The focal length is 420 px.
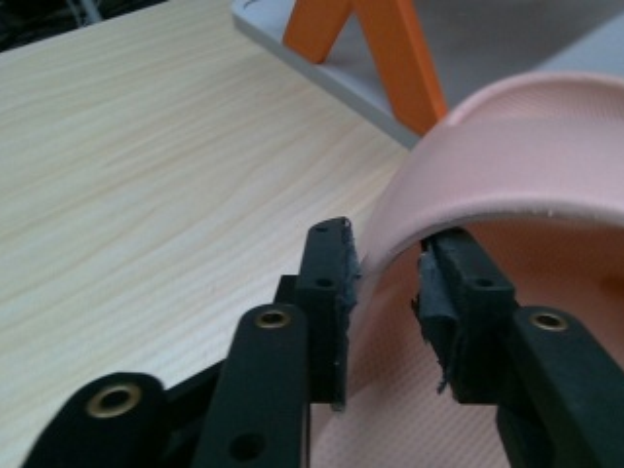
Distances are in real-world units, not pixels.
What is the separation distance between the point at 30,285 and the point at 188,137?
10.6 centimetres

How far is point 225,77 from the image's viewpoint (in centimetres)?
28.1

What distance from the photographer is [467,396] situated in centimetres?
7.6

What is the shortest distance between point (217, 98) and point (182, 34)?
98 mm

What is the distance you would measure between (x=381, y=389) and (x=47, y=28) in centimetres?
218.4

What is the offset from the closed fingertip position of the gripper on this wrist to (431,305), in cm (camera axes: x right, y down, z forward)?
(0.4, 0.6, -3.2)

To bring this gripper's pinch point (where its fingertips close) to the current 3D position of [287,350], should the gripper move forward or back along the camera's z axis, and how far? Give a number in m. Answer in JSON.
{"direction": "back", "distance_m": 0.049}

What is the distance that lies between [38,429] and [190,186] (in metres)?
0.117

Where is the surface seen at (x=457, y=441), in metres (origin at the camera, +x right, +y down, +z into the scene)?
(0.046, 0.066, 0.130)

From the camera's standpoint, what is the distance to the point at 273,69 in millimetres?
281

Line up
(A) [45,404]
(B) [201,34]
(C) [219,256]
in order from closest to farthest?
1. (A) [45,404]
2. (C) [219,256]
3. (B) [201,34]

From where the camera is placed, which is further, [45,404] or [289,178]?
[289,178]

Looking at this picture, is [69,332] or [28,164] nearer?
[69,332]

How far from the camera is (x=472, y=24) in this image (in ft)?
0.913

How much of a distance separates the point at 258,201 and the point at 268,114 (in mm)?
71

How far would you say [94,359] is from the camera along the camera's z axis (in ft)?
0.535

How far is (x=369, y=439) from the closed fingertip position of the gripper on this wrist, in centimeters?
6.2

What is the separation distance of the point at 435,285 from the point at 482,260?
0.011m

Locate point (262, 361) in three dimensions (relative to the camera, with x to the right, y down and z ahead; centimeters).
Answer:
(-0.7, 1.8, 6.1)

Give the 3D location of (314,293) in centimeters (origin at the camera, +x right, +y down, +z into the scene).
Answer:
(0.1, 1.1, 7.5)

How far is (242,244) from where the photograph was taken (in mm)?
190

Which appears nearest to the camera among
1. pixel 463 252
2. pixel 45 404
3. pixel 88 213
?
pixel 463 252

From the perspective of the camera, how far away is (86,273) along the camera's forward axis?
190 millimetres

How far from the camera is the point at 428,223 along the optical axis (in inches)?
3.58

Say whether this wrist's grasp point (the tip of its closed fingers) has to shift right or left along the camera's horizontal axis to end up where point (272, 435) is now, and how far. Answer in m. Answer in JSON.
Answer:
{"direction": "left", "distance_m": 0.024}

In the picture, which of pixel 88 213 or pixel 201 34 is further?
pixel 201 34

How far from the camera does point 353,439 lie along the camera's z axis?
0.440ft
